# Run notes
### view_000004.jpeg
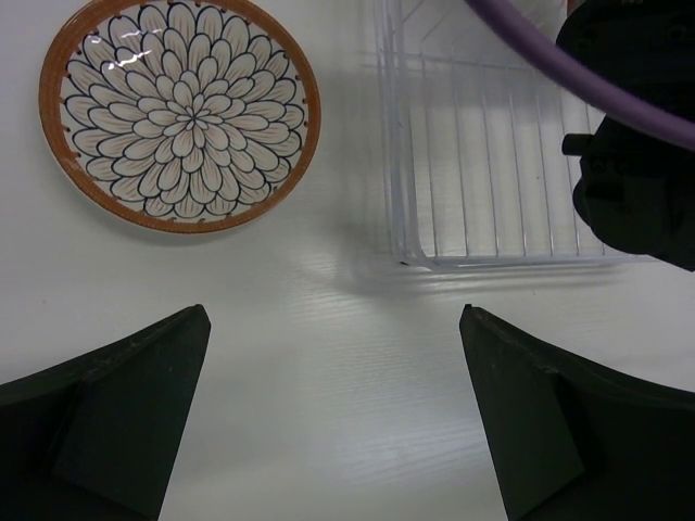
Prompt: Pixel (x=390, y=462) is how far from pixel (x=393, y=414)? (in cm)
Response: ~3.9 centimetres.

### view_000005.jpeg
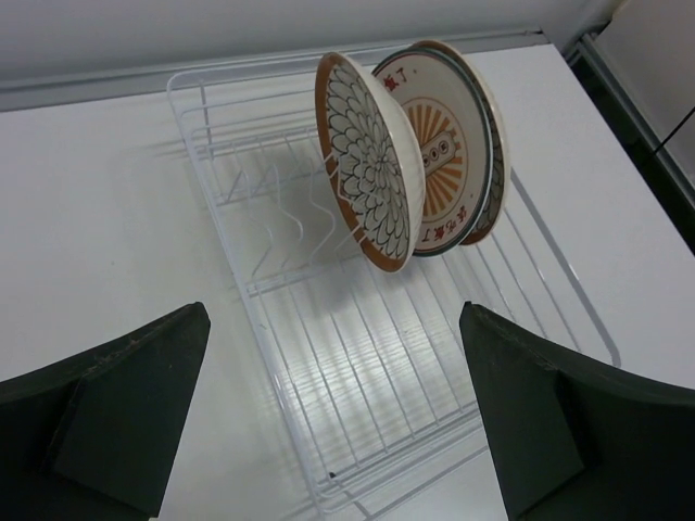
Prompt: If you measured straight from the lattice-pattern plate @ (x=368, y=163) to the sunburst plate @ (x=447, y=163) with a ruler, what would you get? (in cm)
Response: ~8.0 centimetres.

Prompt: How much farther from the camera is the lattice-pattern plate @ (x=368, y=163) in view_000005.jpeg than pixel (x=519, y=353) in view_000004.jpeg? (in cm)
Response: 33.2 centimetres.

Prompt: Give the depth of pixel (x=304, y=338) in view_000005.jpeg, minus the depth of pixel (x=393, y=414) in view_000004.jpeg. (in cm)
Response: 8.0 centimetres.

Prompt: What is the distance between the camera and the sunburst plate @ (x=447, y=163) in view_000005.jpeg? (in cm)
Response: ~39.4 centimetres.

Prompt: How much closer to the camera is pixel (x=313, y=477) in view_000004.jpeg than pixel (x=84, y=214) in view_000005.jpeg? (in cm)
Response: 9.2 centimetres.

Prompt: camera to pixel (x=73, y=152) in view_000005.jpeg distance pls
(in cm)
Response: ~44.9 centimetres.

